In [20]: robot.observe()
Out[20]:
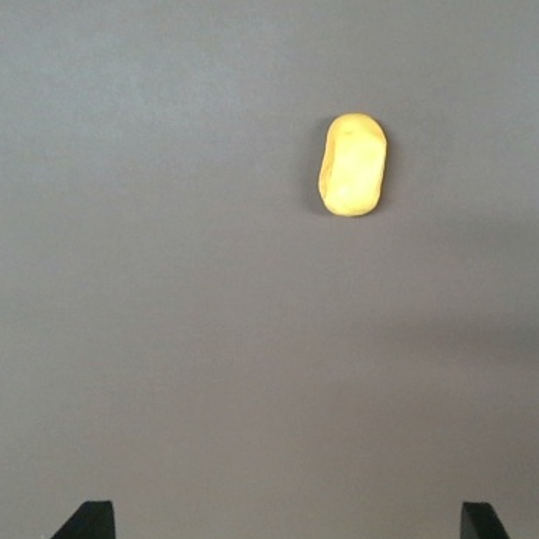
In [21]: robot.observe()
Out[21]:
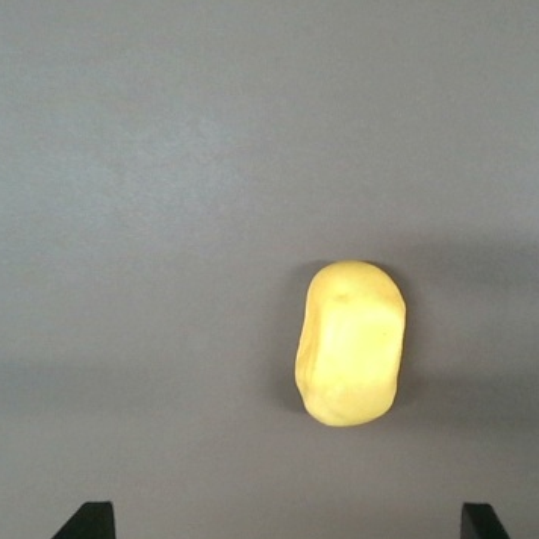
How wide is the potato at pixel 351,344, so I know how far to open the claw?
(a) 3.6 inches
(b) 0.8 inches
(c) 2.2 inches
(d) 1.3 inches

c

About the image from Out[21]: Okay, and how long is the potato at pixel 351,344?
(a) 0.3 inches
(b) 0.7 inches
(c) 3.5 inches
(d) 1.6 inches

c

